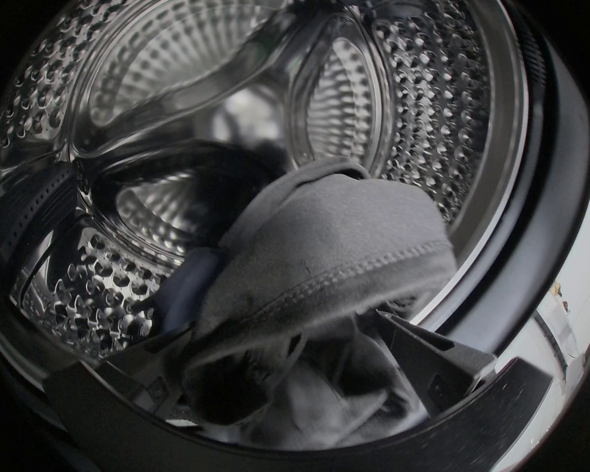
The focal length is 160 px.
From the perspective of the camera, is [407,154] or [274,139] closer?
[274,139]

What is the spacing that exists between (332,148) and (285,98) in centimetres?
11.0

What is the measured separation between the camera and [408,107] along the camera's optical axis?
17.6 cm

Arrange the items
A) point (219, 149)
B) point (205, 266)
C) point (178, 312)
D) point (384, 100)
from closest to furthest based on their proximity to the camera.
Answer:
point (178, 312), point (205, 266), point (219, 149), point (384, 100)

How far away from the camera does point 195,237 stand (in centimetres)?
22.7

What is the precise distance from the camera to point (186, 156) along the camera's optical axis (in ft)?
0.494

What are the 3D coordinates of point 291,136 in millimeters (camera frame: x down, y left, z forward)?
(-117, 3, 169)

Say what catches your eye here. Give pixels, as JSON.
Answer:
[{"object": "dark grey garment", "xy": [325, 247]}, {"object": "drum", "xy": [425, 104]}]

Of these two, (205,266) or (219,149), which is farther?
(219,149)

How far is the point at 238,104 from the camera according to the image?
0.130m

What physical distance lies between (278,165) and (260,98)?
81mm

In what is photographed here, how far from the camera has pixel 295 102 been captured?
0.147 meters

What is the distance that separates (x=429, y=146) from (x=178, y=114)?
33.1 centimetres

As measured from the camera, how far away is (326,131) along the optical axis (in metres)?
0.198

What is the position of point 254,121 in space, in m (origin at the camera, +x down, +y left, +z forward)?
(-0.125, 0.043, 0.147)

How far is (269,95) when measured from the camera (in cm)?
13.4

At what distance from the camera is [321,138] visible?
19.9cm

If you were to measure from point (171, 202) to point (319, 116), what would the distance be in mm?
225
